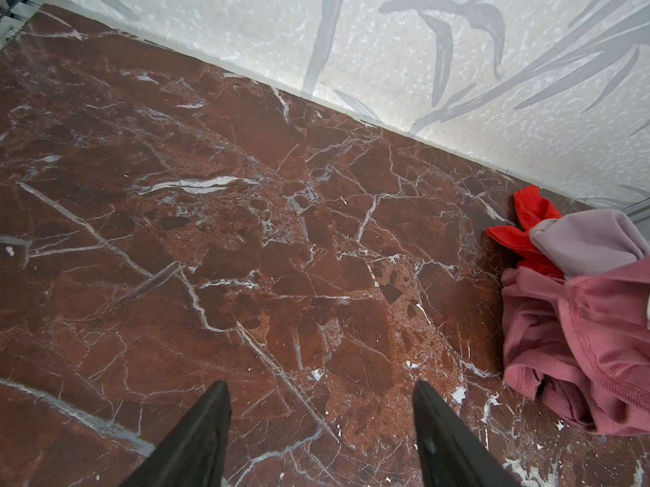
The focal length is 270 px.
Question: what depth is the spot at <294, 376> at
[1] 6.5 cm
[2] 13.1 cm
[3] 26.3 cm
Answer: 3

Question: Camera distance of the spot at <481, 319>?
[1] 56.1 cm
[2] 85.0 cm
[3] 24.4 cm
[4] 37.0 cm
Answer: 4

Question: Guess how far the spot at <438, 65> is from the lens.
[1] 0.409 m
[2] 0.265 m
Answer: 1

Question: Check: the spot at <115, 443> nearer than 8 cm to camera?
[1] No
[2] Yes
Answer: 1

